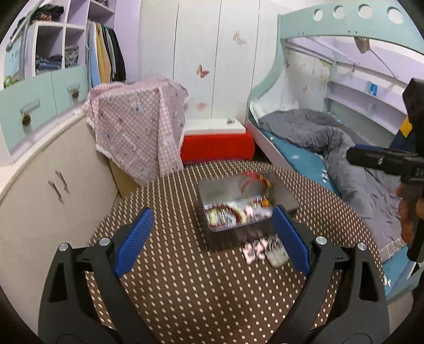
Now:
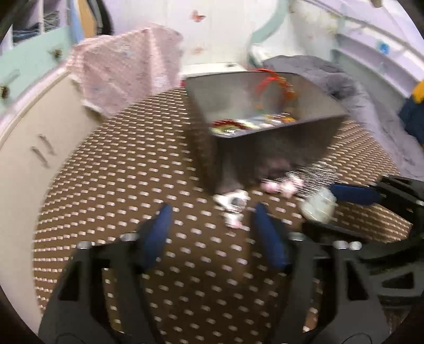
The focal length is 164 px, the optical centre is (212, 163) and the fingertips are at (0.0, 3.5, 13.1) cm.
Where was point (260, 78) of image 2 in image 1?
[246, 178]
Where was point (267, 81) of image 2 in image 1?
[250, 179]
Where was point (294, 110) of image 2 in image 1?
[269, 196]
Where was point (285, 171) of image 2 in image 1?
[259, 237]
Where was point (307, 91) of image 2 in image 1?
[279, 185]
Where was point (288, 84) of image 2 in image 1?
[266, 180]
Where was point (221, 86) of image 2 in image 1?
[218, 185]
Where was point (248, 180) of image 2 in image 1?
[234, 242]
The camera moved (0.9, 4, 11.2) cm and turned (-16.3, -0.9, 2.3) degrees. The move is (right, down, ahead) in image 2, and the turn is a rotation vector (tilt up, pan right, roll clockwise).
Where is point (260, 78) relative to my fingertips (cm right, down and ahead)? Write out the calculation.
Match in image 1: (246, 178)
Lens distortion: too large to triangulate
Depth ≈ 16.3 cm
Right of the camera ≈ 5.5 cm
Down from the camera ≈ -9.8 cm
Offset = (right, down, depth) - fingertips = (5.5, -9.8, 16.3) - (0.0, 3.5, 13.1) = (5.5, -13.3, 3.2) cm
Between the fingers? no
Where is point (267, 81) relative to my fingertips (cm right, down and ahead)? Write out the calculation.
Match in image 1: (250, 179)
Lens distortion: too large to triangulate
Depth ≈ 16.7 cm
Right of the camera ≈ 6.4 cm
Down from the camera ≈ -9.7 cm
Offset = (right, down, depth) - fingertips = (6.4, -9.7, 16.7) - (0.0, 3.5, 13.1) = (6.4, -13.2, 3.6) cm
Between the fingers? no
